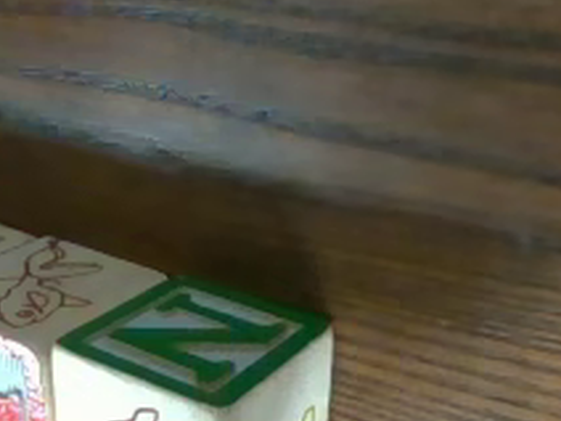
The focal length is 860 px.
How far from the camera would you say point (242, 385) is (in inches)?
4.38

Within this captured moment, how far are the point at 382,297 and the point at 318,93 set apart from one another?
3.0 cm

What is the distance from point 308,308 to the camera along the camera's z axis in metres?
0.131

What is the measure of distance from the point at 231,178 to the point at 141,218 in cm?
2.1

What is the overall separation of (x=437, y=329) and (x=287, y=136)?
0.035 metres

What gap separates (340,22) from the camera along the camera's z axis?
115 mm

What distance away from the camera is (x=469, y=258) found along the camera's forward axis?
114 millimetres

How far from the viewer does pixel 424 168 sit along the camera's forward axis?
11.4 centimetres

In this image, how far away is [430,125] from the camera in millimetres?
112

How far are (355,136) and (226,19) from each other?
2.5cm

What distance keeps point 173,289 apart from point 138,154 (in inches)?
0.89

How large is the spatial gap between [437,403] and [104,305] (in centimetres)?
5.2

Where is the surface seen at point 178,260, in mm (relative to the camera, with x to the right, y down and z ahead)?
(-17, 9, 142)

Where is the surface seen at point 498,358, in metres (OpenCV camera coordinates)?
(0.030, 0.020, 0.116)

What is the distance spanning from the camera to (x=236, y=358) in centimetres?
11.7

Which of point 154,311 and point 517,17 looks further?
point 154,311

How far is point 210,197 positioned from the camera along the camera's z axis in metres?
0.135

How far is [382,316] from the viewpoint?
0.407ft

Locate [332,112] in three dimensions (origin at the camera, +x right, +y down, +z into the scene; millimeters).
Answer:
(7, -13, 119)
